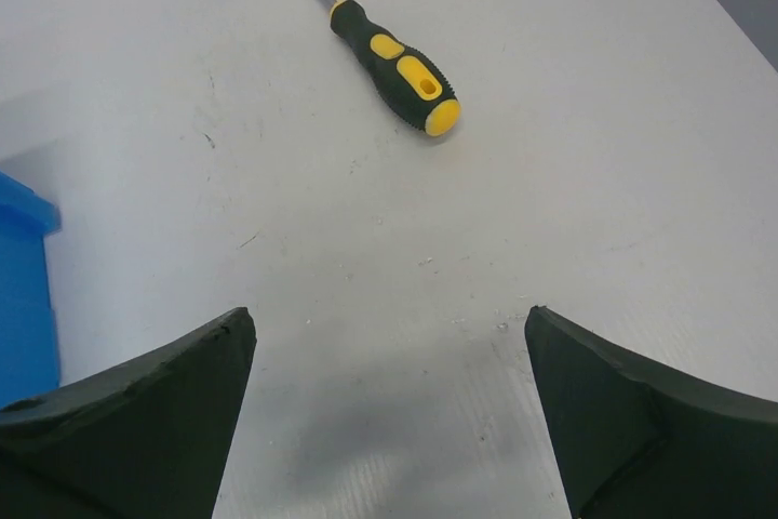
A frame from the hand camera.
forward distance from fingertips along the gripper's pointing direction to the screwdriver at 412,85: 4.9 inches
